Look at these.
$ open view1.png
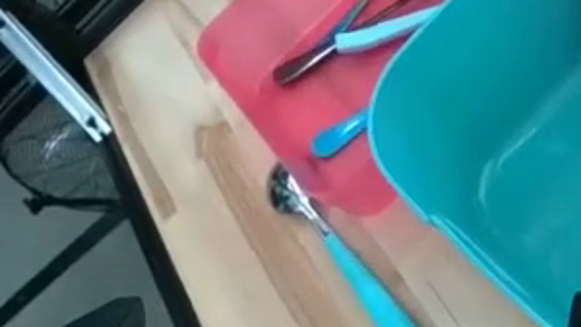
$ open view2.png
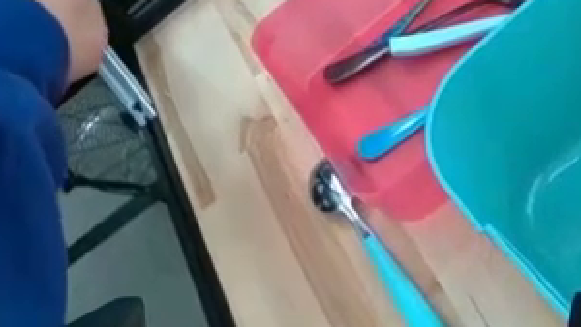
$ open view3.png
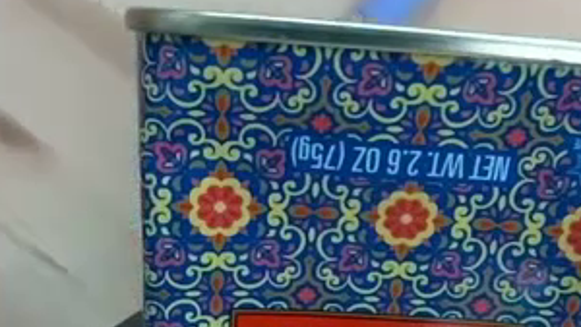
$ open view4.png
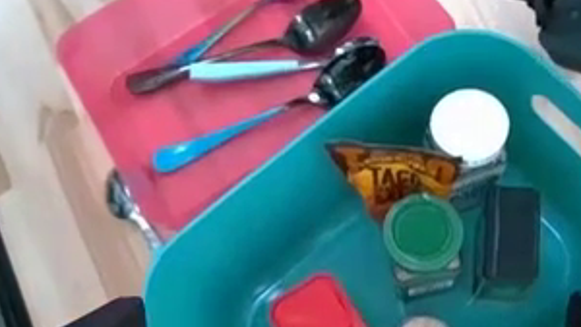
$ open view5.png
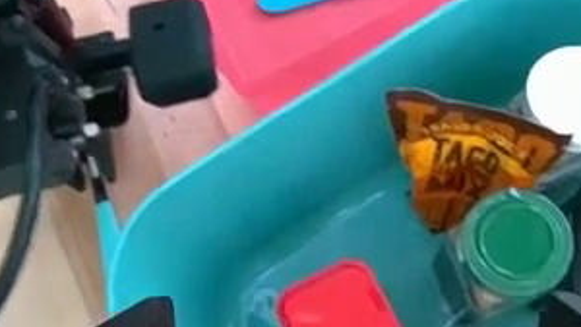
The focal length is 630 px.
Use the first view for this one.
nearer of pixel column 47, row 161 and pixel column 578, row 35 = Pixel column 578, row 35.
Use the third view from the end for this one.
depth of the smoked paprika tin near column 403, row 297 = 0.08 m.
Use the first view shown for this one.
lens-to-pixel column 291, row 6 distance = 0.50 m.
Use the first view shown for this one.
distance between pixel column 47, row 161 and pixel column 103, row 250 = 0.43 m.
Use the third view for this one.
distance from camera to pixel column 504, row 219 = 0.08 m.
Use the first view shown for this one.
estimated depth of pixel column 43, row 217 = 1.97 m.
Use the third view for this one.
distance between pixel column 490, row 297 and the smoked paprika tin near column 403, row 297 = 0.01 m.
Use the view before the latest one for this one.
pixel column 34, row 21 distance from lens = 0.60 m.
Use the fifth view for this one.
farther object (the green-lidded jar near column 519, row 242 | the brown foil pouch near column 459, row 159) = The brown foil pouch.
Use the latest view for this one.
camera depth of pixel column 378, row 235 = 0.37 m.
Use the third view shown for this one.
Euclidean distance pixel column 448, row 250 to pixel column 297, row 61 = 0.03 m.
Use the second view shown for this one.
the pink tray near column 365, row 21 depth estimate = 0.52 m.
